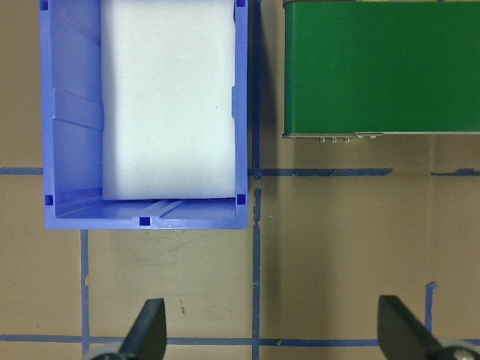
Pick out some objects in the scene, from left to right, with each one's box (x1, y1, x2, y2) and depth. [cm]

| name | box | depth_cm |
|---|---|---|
| blue plastic bin | [40, 0, 248, 230] | 37.4 |
| white foam sheet | [100, 0, 236, 200] | 44.2 |
| green box | [284, 1, 480, 137] | 39.5 |

